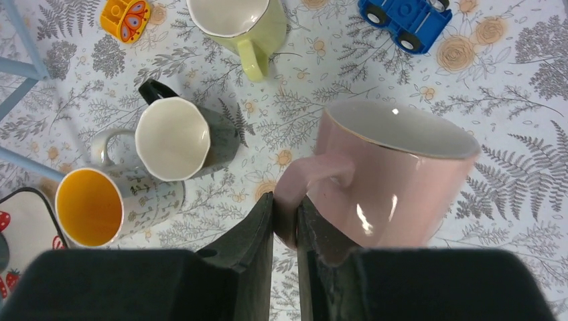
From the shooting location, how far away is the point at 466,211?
1.099 feet

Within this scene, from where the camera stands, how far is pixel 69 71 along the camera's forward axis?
43.7cm

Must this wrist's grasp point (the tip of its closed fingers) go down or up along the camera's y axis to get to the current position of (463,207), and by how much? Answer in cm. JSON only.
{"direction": "down", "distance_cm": 3.3}

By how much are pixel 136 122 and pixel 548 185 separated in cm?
52.4

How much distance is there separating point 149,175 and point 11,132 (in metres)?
0.315

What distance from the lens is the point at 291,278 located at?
1.260ft

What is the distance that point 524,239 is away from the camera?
1.064ft

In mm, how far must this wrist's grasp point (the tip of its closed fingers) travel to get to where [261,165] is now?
237

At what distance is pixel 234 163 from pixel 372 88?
200 millimetres

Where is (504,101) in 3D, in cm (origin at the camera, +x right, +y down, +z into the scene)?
(24.3, -7.0, 32.0)

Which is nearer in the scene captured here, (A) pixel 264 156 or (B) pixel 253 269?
(B) pixel 253 269

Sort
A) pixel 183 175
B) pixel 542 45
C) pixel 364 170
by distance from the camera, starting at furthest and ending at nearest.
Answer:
pixel 542 45 > pixel 183 175 > pixel 364 170

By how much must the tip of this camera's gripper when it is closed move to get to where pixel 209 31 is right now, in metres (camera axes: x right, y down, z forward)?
(-0.071, -0.142, 0.120)

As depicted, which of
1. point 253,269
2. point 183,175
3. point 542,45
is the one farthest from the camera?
point 542,45

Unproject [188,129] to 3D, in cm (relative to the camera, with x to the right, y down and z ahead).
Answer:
(-9.9, -3.5, 29.3)

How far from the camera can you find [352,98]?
354mm

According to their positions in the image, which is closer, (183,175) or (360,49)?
(183,175)

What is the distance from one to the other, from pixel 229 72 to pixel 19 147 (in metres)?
0.380

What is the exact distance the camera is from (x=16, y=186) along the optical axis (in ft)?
1.548

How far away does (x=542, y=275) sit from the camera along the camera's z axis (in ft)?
1.060

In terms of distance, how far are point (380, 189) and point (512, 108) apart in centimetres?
29.1

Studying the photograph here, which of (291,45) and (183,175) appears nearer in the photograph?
(183,175)

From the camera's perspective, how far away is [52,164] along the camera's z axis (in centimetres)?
45.5

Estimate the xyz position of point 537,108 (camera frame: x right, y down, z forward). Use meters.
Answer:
(0.275, -0.061, 0.314)

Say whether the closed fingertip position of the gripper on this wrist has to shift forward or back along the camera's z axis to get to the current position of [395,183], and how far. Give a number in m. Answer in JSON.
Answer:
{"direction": "back", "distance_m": 0.021}

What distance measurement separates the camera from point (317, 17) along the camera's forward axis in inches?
14.05

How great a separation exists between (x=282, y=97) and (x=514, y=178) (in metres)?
0.285
